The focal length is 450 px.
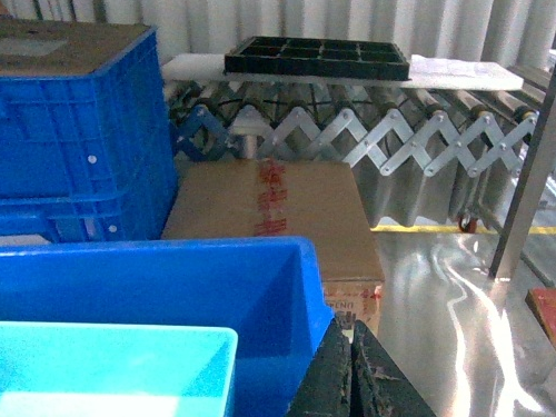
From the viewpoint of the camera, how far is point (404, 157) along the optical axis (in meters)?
1.097

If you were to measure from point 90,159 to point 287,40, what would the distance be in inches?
38.31

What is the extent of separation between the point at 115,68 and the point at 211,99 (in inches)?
19.35

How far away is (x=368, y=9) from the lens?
156.9 cm

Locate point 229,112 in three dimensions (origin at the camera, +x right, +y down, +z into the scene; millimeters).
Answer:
(-116, -231, 1100)

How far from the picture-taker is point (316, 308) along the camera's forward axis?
0.387m

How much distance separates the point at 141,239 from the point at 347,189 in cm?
44.2

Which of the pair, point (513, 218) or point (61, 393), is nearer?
point (61, 393)

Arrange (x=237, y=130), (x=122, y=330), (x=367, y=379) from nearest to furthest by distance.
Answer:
(x=367, y=379) < (x=122, y=330) < (x=237, y=130)

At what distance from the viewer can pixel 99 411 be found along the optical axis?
0.484 m

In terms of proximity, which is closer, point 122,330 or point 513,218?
point 122,330

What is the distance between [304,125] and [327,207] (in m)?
0.273

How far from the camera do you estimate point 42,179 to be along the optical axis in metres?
0.616

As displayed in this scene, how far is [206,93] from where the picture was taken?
114.8 cm

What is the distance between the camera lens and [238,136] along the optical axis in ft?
3.518

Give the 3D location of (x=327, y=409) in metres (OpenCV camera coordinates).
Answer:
(0.008, 0.032, 0.070)

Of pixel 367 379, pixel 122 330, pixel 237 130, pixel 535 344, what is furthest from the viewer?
pixel 237 130

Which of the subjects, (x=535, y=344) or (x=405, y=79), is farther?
(x=405, y=79)

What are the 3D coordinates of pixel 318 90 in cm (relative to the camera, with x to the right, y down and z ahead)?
(10.5, -30.2, 115.7)

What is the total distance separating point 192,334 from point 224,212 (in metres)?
0.444

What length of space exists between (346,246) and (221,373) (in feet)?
1.249

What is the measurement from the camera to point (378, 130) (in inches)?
42.32

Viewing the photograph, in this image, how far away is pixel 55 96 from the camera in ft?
1.856
